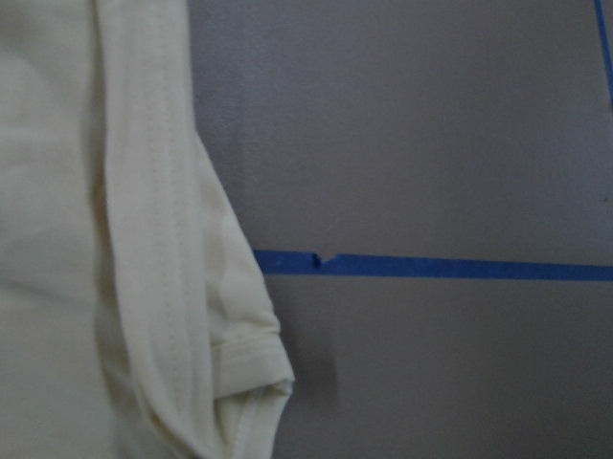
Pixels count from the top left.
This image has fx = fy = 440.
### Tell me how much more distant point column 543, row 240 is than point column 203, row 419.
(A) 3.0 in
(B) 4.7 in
(B) 4.7 in

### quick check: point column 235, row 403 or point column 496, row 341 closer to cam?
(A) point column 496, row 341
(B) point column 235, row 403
(B) point column 235, row 403

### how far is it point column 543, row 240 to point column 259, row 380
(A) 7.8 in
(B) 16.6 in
(A) 7.8 in

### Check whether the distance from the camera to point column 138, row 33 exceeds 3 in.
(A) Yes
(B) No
(A) Yes

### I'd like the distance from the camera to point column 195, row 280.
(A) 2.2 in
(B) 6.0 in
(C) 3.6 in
(B) 6.0 in

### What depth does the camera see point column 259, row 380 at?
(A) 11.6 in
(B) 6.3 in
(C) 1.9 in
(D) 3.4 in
(B) 6.3 in

